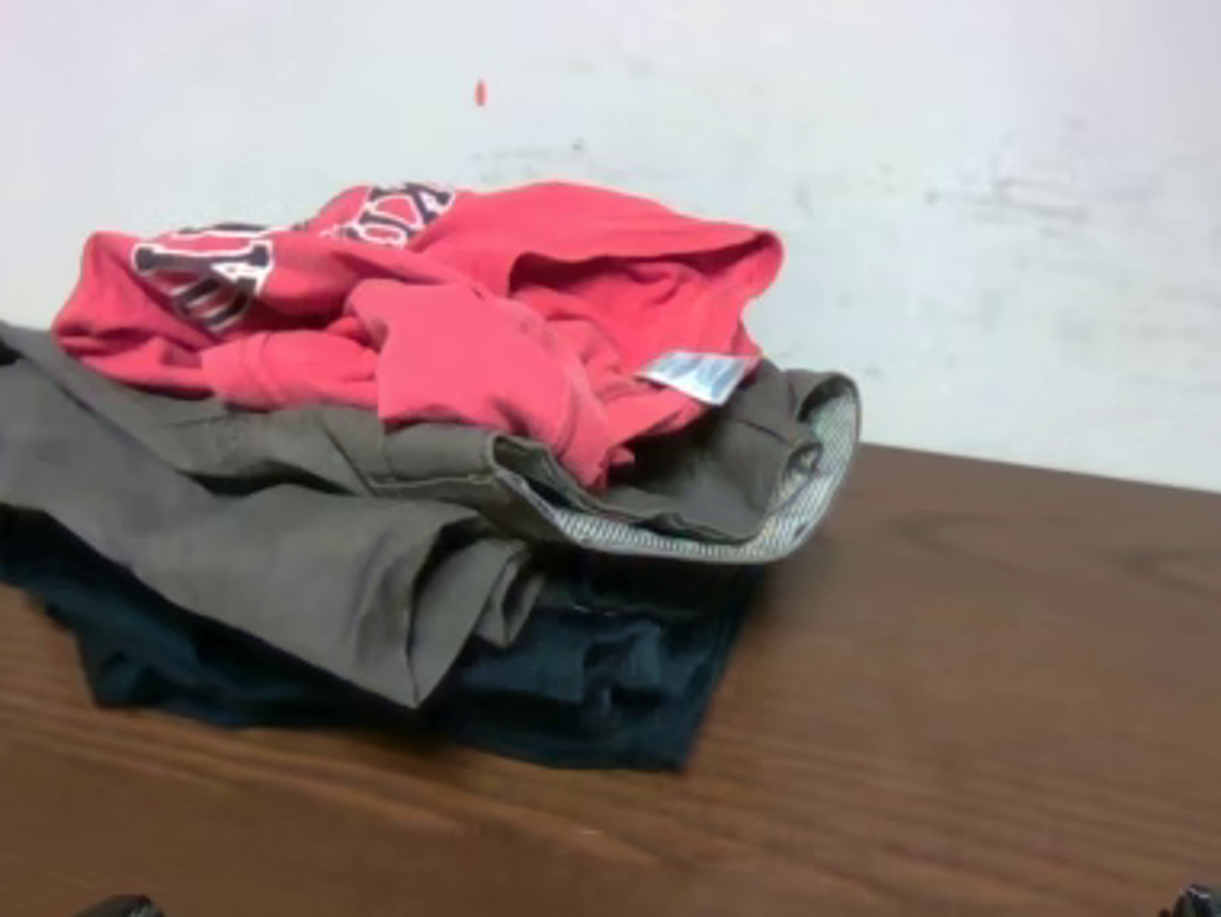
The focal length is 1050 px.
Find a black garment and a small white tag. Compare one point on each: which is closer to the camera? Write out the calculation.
Black garment: pixel (584, 700), depth ≈ 33.0 cm
Small white tag: pixel (700, 373), depth ≈ 38.0 cm
Depths: 33.0 < 38.0
Closer: black garment
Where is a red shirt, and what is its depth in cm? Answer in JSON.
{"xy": [443, 306], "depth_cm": 28.3}
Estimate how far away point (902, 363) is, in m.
0.59
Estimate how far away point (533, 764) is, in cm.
35.7
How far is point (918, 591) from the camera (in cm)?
47.8
